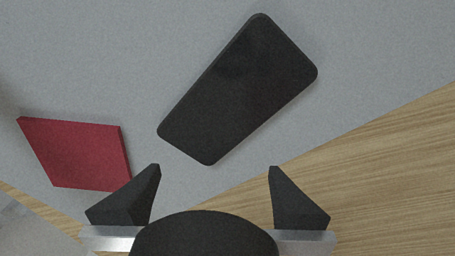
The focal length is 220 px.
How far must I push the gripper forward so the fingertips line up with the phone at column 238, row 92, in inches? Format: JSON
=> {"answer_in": 3.1}
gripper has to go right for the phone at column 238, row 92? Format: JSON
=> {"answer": true}
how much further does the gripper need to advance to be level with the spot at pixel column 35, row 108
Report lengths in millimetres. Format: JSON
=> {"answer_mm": 96}
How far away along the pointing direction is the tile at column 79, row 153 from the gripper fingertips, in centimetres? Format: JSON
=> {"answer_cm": 8.9}
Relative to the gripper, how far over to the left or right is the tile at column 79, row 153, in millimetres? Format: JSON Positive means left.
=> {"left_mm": 164}
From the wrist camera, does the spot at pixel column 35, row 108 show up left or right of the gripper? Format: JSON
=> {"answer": "left"}
